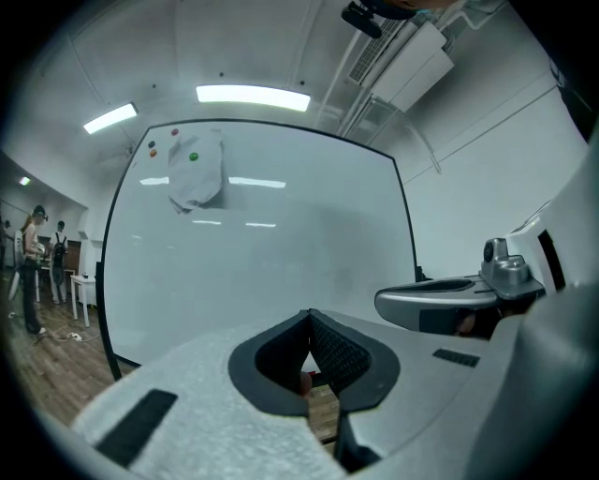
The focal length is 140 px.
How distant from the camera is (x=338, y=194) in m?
0.474

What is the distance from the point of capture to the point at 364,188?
1.687 ft

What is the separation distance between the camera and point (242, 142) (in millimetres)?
420

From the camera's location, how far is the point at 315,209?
44.0cm

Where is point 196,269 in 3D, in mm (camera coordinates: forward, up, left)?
(319, -77, 282)

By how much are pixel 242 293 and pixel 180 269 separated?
0.612 ft

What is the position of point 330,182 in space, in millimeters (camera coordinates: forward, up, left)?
(477, 207, -100)

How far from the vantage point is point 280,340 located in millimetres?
74

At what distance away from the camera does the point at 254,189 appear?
0.401m

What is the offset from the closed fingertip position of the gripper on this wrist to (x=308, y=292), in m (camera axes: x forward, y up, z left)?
(0.274, -0.091, -0.008)

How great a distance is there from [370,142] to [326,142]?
79.90 inches

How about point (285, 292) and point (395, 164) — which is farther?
point (395, 164)

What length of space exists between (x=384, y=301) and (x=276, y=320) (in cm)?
31.2

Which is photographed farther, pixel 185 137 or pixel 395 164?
pixel 395 164

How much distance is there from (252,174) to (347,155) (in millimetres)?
401

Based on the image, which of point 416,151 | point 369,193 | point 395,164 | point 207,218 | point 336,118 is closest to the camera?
point 207,218

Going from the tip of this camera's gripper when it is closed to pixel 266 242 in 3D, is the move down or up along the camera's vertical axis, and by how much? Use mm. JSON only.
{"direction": "up", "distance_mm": 48}

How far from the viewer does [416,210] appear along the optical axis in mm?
1306

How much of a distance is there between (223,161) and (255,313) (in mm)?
471

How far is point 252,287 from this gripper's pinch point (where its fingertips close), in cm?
28.6

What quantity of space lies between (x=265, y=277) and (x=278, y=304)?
79mm

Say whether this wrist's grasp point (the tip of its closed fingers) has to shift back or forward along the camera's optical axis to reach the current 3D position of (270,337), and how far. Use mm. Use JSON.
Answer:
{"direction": "back", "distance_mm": 41}

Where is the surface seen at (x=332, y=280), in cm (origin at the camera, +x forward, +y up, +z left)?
(40.8, -12.0, -8.9)

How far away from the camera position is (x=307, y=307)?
1.226ft

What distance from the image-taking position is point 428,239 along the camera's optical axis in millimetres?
1168

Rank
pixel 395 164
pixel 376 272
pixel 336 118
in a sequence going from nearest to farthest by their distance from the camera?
pixel 376 272
pixel 395 164
pixel 336 118

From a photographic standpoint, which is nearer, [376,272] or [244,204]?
[244,204]
